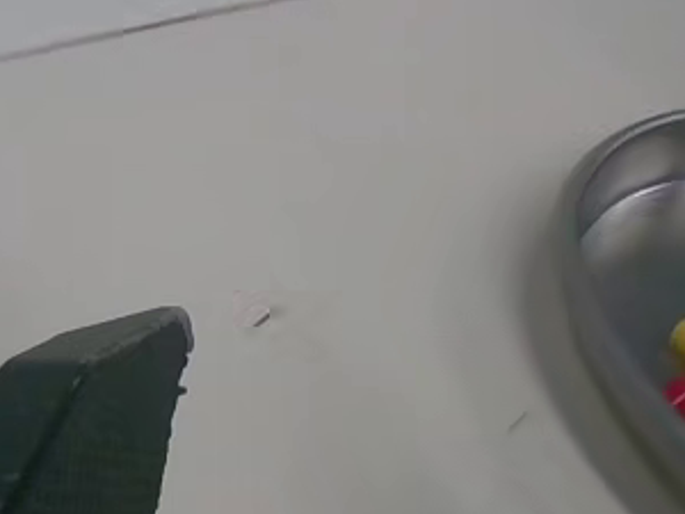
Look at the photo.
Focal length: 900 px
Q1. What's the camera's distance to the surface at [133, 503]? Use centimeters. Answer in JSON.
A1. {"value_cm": 8.5}

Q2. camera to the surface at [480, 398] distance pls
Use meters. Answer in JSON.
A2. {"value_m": 0.192}

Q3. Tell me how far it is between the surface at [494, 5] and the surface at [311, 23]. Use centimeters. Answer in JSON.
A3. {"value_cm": 6.6}

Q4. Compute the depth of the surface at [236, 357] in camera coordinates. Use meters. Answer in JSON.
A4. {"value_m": 0.202}

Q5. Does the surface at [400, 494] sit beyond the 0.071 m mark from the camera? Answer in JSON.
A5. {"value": true}

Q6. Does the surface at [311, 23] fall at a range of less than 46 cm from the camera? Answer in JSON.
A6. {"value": true}

